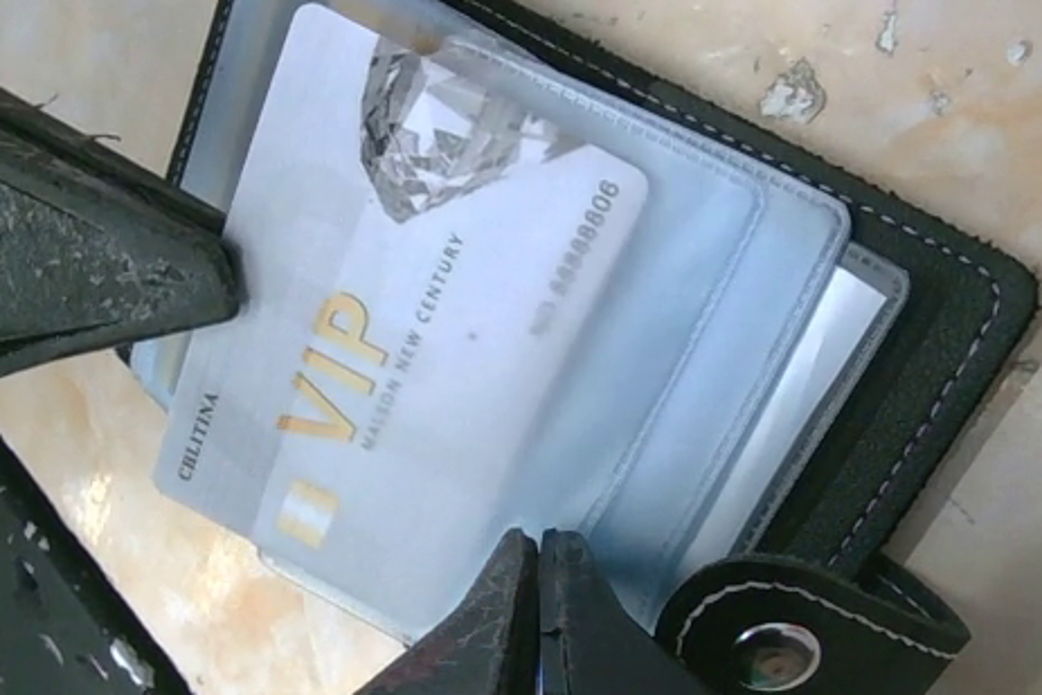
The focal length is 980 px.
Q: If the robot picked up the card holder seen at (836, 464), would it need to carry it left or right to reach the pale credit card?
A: left
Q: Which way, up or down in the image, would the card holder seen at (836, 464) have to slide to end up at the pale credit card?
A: up
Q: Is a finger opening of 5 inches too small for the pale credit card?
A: no
